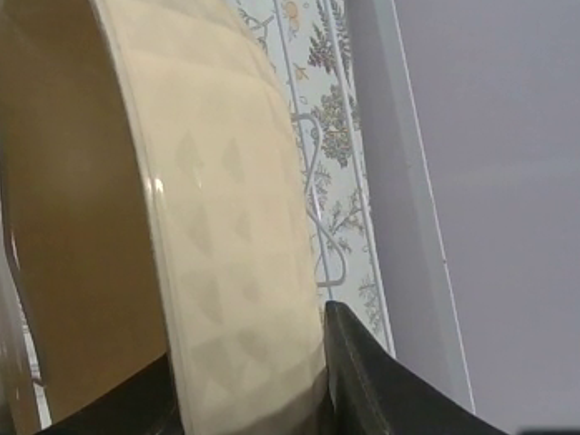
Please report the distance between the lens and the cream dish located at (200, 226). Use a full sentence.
The picture puts the cream dish located at (200, 226) at a depth of 82 mm.

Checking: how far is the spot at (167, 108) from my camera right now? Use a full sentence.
From the lens, the spot at (167, 108) is about 82 mm away.

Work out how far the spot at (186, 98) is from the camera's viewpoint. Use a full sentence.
The camera is separated from the spot at (186, 98) by 85 mm.

